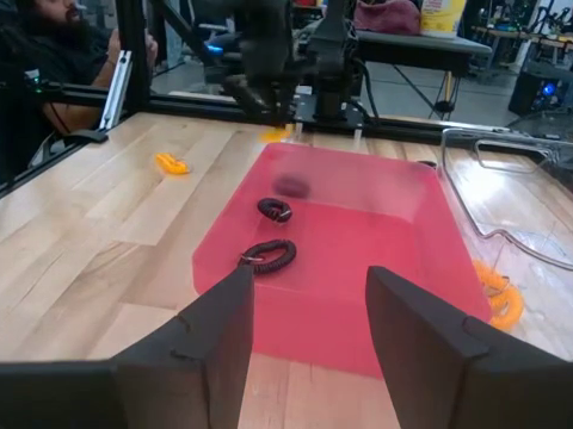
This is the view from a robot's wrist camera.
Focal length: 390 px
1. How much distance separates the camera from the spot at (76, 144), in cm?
56.7 centimetres
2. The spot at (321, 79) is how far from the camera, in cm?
67.5 centimetres
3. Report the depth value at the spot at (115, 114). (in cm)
64.9 centimetres
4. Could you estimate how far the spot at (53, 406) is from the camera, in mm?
35 millimetres
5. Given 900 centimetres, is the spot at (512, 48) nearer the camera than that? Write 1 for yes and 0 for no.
1
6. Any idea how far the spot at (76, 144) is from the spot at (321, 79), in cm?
41.0 centimetres
